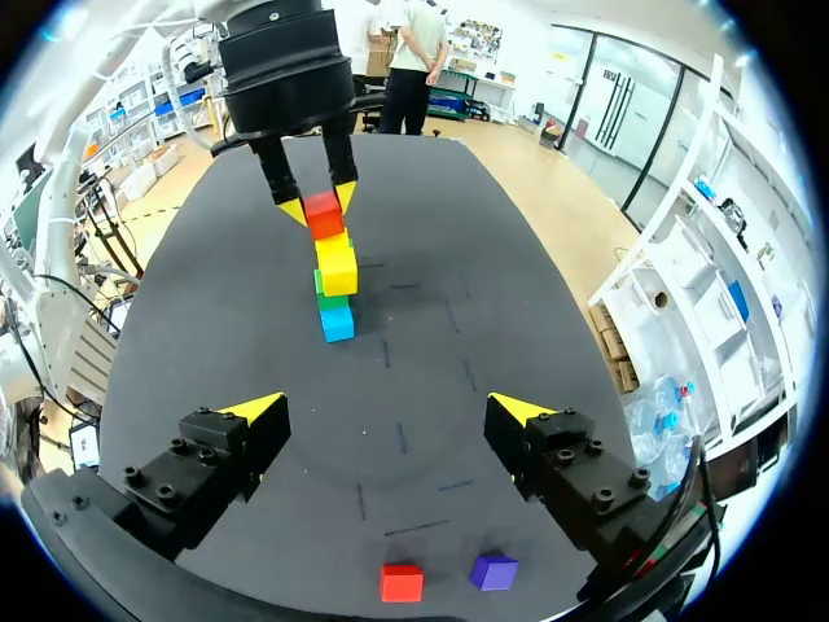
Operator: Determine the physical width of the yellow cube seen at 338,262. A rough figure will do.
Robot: 1 inch.
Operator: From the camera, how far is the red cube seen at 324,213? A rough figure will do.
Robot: 9 inches.
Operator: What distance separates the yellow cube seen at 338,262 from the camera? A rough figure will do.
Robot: 9 inches.
